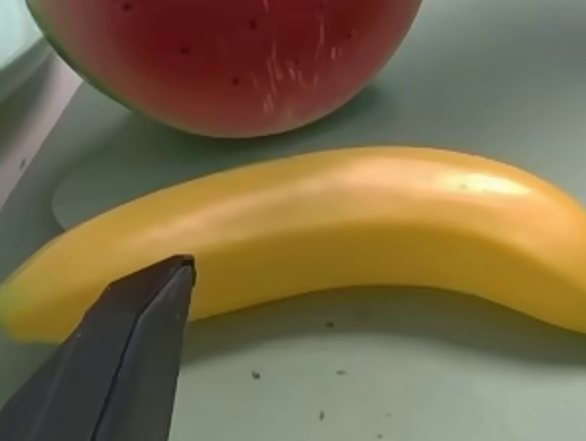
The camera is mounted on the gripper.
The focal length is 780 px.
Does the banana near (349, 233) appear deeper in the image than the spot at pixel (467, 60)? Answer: No
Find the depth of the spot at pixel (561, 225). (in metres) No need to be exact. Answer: 0.19 metres
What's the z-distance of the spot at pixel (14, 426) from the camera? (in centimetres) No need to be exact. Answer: 8 centimetres
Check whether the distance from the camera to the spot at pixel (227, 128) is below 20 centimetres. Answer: No
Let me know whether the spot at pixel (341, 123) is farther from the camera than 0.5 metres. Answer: No
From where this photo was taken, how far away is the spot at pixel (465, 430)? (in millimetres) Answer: 177 millimetres
